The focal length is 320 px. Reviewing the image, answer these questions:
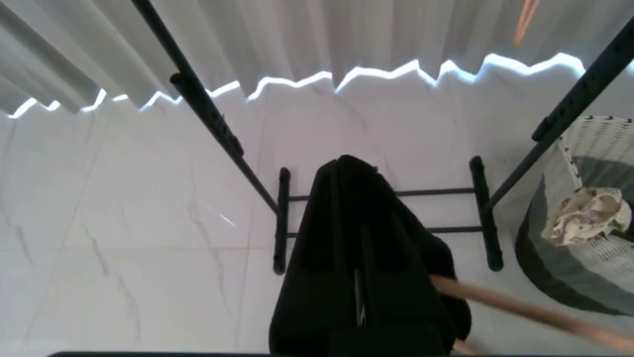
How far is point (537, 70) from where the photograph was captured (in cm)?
130.1

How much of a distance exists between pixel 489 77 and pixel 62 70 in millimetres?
1806

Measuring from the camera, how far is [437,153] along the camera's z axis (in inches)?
48.56

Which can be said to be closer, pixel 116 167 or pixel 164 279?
pixel 164 279

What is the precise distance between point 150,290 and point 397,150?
3.470 feet

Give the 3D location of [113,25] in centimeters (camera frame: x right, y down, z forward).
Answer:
(-71.5, -54.9, 113.2)

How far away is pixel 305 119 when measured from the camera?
1.368m

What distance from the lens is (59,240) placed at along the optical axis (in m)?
1.285

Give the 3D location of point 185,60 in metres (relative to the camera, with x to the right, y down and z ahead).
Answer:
(-0.219, -0.201, 0.543)

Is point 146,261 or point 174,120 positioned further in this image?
point 174,120

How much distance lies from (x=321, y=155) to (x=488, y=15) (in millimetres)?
751

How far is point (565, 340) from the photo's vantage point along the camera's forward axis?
930 mm

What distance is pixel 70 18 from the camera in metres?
1.112

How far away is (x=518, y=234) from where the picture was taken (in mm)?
1035

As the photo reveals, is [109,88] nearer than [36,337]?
No

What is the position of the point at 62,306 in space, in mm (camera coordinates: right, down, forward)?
(-927, 467, 1174)

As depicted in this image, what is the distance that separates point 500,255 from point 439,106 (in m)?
0.617

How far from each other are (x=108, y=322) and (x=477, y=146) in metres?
1.492

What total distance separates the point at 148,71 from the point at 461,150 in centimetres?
131.3

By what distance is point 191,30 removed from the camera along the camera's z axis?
1142 mm

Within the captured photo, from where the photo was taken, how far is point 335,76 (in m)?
1.304
